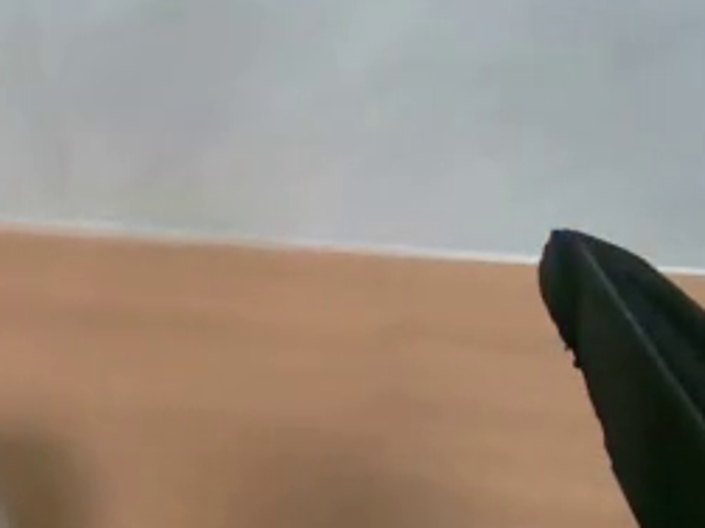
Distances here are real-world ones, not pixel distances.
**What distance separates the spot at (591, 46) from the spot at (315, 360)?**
around 291 mm

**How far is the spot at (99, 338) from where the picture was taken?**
around 716 mm

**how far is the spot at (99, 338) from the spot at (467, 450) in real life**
around 292 mm

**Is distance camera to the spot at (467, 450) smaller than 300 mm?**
no

